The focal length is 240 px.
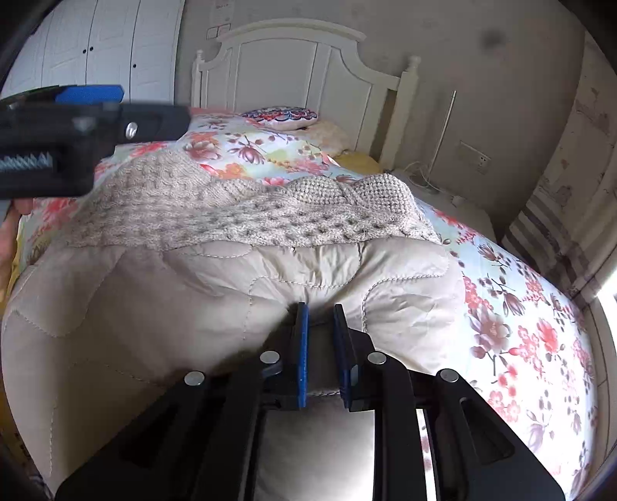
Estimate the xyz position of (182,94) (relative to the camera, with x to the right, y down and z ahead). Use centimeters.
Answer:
(-107.2, -133.9, 143.9)

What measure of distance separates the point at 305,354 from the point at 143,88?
2263mm

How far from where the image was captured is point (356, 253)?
0.464 ft

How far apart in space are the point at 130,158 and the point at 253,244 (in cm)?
38.7

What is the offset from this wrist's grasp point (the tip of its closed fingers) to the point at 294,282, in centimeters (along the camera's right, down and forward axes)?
(-1.1, -2.0, 0.4)

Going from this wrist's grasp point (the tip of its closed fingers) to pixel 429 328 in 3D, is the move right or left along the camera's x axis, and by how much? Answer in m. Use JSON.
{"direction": "right", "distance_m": 0.062}

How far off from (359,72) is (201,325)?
117.7 cm

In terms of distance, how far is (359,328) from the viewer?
0.12 meters

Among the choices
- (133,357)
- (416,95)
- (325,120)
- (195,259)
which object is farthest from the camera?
(325,120)

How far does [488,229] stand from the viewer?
2.488 ft

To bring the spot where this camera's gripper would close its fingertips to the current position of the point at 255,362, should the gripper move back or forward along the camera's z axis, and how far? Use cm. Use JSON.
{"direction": "back", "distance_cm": 5.4}

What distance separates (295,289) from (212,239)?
6.5cm

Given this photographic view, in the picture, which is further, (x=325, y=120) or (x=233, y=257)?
(x=325, y=120)

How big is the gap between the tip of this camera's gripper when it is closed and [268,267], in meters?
0.04

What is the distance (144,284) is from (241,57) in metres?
1.57

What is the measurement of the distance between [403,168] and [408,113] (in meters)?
0.27

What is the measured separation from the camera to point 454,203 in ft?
2.72

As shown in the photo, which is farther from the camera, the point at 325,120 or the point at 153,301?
the point at 325,120

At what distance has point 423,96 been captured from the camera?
31.05 inches

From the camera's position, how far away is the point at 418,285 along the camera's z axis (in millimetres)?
130

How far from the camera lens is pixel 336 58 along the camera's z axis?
33.31 inches

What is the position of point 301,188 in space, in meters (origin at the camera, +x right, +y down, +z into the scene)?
(-0.008, -0.053, 0.188)

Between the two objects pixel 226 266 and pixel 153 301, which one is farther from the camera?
pixel 226 266

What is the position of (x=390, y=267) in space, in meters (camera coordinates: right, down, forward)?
(0.047, 0.008, 0.134)

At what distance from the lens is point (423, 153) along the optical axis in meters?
0.93

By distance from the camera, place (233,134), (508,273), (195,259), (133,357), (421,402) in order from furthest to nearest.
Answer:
(233,134)
(508,273)
(195,259)
(133,357)
(421,402)

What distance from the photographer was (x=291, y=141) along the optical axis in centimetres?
47.8
